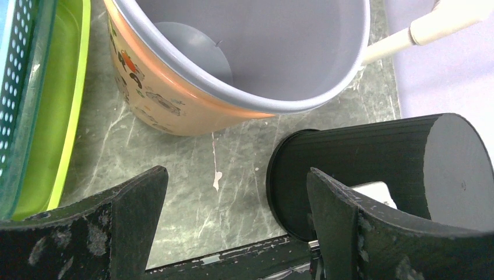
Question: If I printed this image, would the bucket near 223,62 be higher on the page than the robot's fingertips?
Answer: yes

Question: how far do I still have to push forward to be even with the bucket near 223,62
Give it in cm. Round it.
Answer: about 34 cm

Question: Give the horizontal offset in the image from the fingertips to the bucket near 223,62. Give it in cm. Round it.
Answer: left by 4 cm

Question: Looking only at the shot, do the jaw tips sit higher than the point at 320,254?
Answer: yes

